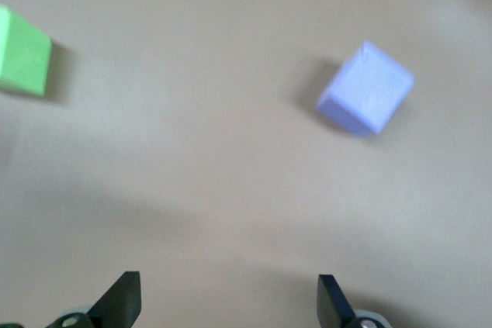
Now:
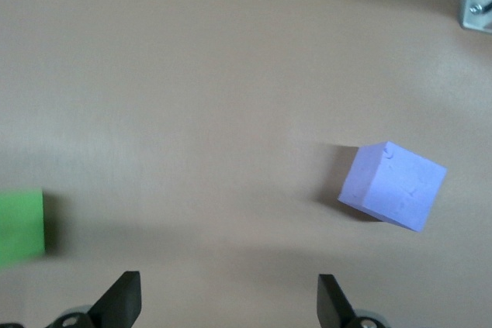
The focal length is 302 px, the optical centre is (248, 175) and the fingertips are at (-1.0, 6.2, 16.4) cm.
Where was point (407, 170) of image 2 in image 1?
[379, 71]
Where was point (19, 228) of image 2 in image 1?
[24, 55]
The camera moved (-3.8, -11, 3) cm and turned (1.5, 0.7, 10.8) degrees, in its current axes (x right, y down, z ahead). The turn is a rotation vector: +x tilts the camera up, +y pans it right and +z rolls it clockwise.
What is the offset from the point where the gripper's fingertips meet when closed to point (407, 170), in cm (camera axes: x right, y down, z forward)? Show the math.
Match in image 1: (379, 71)
Lens distortion: small
Without the rotation = (379, 71) rotated by (-1.5, -0.7, -10.8) degrees = (353, 58)
Parallax in y = 58 - 170 = -112 px
Pixels from centre = 58 - 175 = -117 px
Depth = (focal length × move down - pixels from centre × move ahead) / parallax = (302 × (-11) - (-117) × 3) / (-112) = (-3322 - (-351)) / (-112) = -2971 / (-112) = 26.5 cm
Right of the camera ≈ 14.1 cm
Down from the camera ≈ -0.5 cm
From the fingertips = (right, down, depth) - fingertips = (14.1, -0.5, 26.5) - (-1.0, 6.2, 16.4) = (15.1, -6.7, 10.1) cm
Between the fingers? no
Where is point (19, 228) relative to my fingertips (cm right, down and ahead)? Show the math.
Match in image 1: (24, 55)
Lens distortion: small
Without the rotation = (24, 55) rotated by (-1.5, -0.7, -10.8) degrees = (2, 107)
Parallax in y = 107 - 228 = -121 px
Pixels from centre = 107 - 175 = -68 px
Depth = (focal length × move down - pixels from centre × move ahead) / parallax = (302 × (-11) - (-68) × 3) / (-121) = (-3322 - (-204)) / (-121) = -3118 / (-121) = 25.8 cm
Right of the camera ≈ -19.8 cm
Down from the camera ≈ 4.6 cm
From the fingertips = (right, down, depth) - fingertips = (-19.8, 4.6, 25.8) - (-1.0, 6.2, 16.4) = (-18.8, -1.6, 9.4) cm
Between the fingers? no
